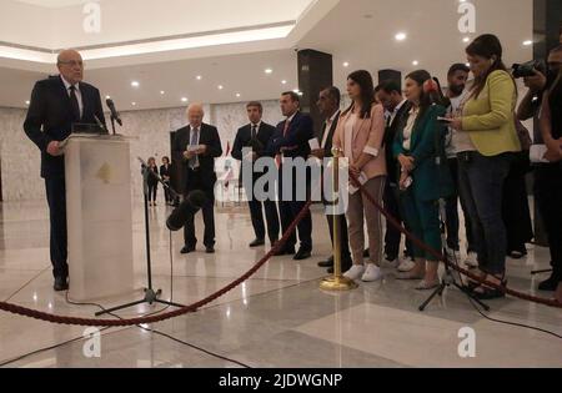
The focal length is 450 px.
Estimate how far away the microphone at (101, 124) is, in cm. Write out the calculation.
Opposite edges: (95, 115), (108, 133)
True size across the line of sight: about 18.1 cm
Size in the image = sqrt((108 - 95)^2 + (133 - 115)^2) = 22 px
Depth = focal length * true size / size in the image = 450 * 18.1 / 22 = 370.2 cm
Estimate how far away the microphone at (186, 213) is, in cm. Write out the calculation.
Opposite edges: (203, 192), (167, 228)
True size across the line of sight: about 33.1 cm
Size in the image = sqrt((203 - 167)^2 + (228 - 192)^2) = 51 px
Depth = focal length * true size / size in the image = 450 * 33.1 / 51 = 292.1 cm
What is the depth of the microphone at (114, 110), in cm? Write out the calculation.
Opposite edges: (109, 98), (119, 125)
True size across the line of sight: about 19.5 cm
Size in the image = sqrt((119 - 109)^2 + (125 - 98)^2) = 29 px
Depth = focal length * true size / size in the image = 450 * 19.5 / 29 = 302.6 cm
